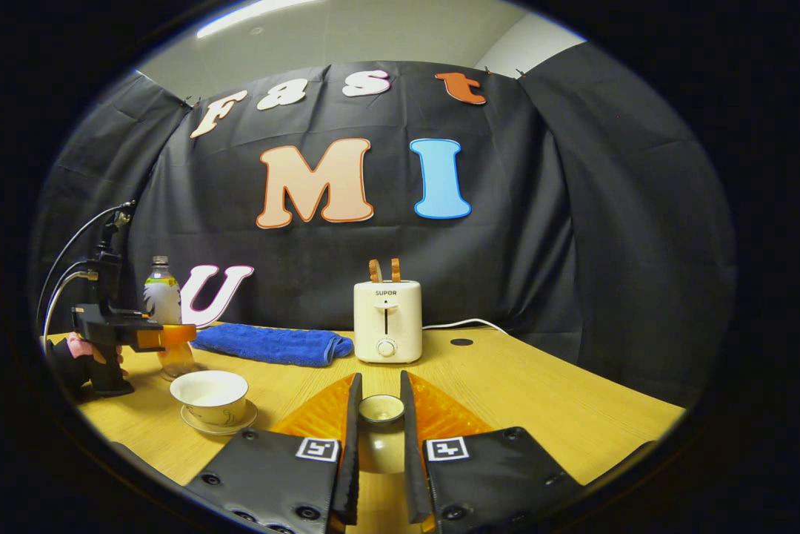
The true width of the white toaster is thirteen centimetres.
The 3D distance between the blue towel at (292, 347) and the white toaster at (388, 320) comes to twenty-two centimetres.
